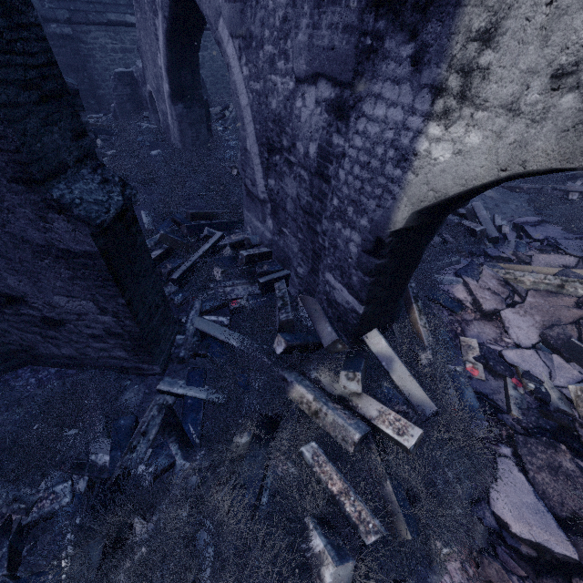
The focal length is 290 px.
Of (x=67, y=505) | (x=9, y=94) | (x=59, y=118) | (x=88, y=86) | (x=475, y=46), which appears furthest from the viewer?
(x=88, y=86)

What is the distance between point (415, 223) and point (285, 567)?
2.85 meters

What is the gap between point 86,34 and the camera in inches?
422

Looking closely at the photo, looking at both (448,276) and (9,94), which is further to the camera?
(448,276)

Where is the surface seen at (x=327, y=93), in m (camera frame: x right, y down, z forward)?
(0.33, -1.83, 2.70)

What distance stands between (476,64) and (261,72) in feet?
8.55

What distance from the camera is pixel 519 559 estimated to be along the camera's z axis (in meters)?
2.53

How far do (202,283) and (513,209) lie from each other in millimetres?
8075

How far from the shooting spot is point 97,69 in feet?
37.4

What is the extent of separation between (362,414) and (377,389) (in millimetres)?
406

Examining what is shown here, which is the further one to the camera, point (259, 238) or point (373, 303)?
point (259, 238)

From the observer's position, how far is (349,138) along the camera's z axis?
2637 mm

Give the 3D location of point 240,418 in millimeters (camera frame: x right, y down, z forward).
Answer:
(-527, 1325, 3039)

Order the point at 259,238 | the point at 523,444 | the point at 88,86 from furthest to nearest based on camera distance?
the point at 88,86
the point at 259,238
the point at 523,444

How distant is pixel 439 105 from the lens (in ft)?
6.15

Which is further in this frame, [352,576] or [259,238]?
[259,238]

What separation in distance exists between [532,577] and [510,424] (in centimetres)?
138

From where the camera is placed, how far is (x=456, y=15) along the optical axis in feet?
5.38

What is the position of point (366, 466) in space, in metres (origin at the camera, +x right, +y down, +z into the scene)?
(0.70, 1.64, 2.73)

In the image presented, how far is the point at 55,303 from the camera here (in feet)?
9.11

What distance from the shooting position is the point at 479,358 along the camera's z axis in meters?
3.95

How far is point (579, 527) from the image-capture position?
271 cm

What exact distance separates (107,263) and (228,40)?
3519 millimetres
